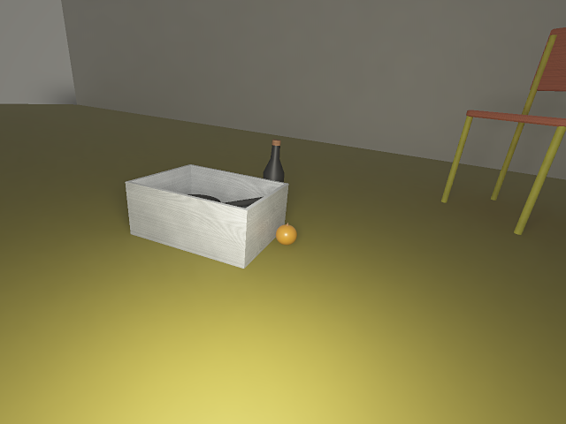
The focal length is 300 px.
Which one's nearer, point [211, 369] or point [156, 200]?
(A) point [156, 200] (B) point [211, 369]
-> B
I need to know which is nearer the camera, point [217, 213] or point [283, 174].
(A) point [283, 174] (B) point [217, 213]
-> B
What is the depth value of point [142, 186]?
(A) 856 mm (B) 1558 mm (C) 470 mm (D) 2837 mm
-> A
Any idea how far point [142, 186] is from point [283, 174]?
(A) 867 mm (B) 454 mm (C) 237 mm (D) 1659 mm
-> B
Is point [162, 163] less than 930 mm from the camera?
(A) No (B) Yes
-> A
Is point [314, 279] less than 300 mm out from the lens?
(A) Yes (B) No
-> B
